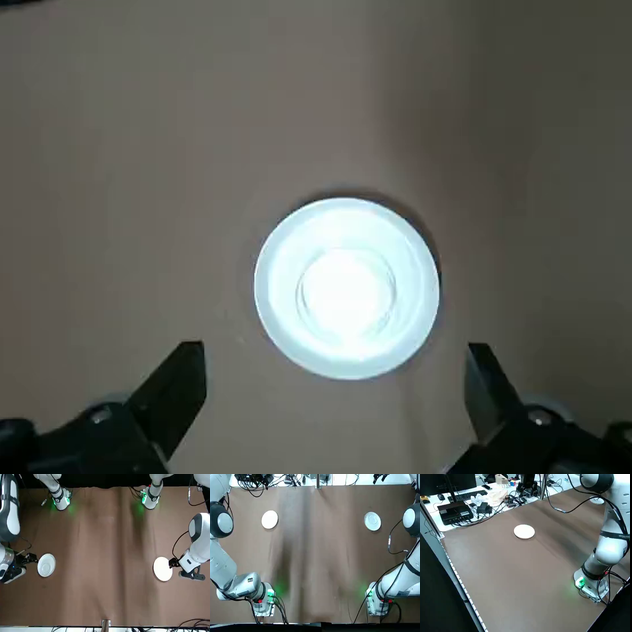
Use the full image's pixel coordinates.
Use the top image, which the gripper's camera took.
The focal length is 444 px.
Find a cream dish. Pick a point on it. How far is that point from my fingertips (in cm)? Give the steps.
Where the fingertips would meet: pixel (338, 350), depth ~ 15.6 cm
Cream dish: pixel (347, 285), depth ~ 45.3 cm
Ahead = object depth - fingertip depth = 45.3 - 15.6 = 29.7 cm
Right of the fingertips ~ -0.6 cm
Down from the fingertips ~ 3.1 cm
Total distance = sqrt(ahead**2 + right**2 + down**2) = sqrt(29.7**2 + (-0.6)**2 + 3.1**2) = 29.9 cm
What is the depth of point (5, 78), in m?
0.464
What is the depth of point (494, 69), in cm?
41.6
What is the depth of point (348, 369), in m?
0.454
